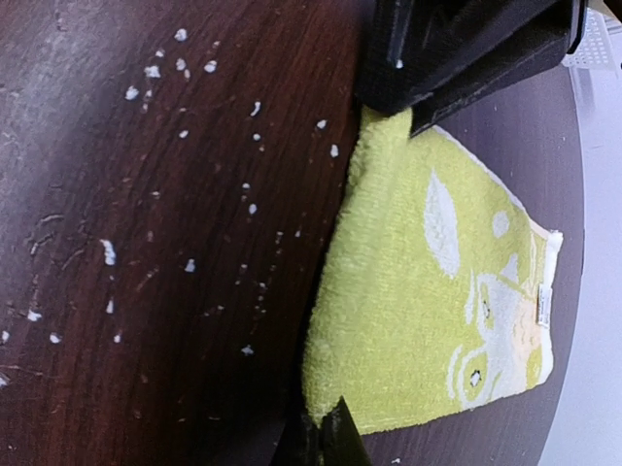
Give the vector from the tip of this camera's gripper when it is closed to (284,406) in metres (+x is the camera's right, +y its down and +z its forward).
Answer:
(-0.012, 0.001, 0.002)

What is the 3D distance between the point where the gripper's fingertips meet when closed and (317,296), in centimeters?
3.5

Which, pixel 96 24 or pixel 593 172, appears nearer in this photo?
pixel 96 24

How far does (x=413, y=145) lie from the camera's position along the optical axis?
0.121 m

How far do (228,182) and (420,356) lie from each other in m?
0.096

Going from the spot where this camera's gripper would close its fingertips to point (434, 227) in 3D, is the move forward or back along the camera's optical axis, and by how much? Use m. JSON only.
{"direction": "forward", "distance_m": 0.034}

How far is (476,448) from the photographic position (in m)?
0.182

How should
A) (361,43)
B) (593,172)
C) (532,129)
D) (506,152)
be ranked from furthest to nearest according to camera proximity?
(593,172) → (532,129) → (506,152) → (361,43)

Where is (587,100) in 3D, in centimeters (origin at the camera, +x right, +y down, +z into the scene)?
(55.2, -26.5, 47.4)

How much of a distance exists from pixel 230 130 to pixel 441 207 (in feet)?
0.291

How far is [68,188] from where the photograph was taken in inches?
2.42

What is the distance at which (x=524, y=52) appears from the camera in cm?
8.8

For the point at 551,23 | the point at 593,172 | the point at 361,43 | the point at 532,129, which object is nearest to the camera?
the point at 551,23

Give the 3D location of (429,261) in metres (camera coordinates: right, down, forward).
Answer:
(0.044, 0.012, 0.123)

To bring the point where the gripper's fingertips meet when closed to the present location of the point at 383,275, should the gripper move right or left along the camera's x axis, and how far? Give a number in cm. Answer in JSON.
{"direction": "right", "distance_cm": 2.1}

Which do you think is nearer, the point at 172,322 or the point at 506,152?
the point at 172,322

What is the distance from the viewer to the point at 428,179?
12.5 cm

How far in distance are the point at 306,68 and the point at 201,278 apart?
7.5cm

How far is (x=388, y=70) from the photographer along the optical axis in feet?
0.306

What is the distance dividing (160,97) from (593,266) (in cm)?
60.8

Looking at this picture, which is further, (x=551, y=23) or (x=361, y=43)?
(x=361, y=43)

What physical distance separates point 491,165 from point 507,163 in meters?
0.033

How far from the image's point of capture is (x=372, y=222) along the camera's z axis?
0.349 ft

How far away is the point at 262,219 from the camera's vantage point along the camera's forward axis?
92 millimetres

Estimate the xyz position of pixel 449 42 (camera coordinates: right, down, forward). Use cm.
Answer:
(3.9, -5.5, 7.9)

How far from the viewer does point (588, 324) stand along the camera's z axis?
386mm

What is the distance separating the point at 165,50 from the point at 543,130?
1.161 feet
